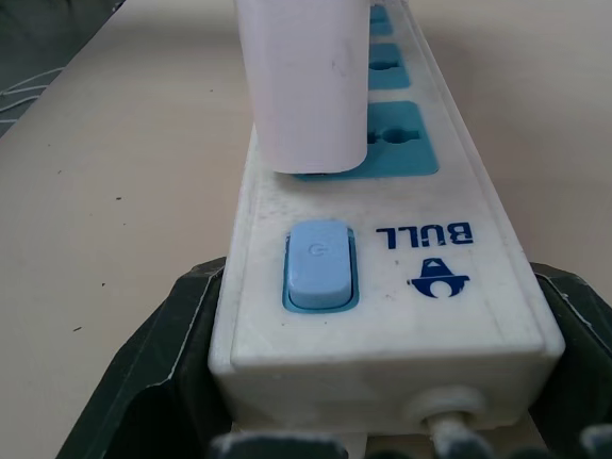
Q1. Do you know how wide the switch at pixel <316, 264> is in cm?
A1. The real width of the switch at pixel <316, 264> is roughly 1.2 centimeters.

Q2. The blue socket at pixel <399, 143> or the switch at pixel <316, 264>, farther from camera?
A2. Checking the blue socket at pixel <399, 143> against the switch at pixel <316, 264>, the farther from the camera turns out to be the blue socket.

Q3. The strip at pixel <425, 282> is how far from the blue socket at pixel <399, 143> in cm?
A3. The strip at pixel <425, 282> lies at a distance from the blue socket at pixel <399, 143> of about 4.7 centimeters.

